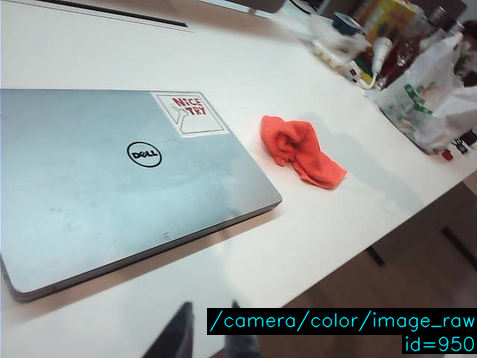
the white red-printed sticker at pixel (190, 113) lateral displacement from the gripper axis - 8 centimeters to the left
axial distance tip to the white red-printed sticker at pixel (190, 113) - 42 centimeters
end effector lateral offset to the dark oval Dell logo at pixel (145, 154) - 11 centimeters to the left
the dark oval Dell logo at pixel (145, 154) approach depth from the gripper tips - 30 centimeters
